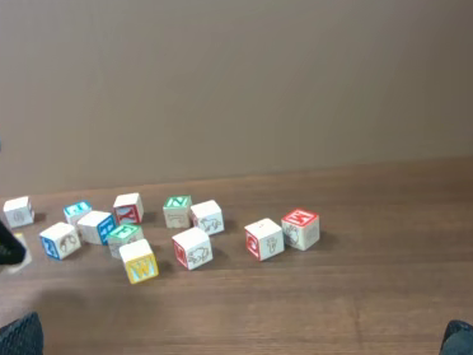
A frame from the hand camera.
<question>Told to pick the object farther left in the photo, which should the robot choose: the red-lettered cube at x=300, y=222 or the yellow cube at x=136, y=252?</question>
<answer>the yellow cube</answer>
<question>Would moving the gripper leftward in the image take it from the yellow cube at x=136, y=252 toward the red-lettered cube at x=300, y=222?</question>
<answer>no</answer>
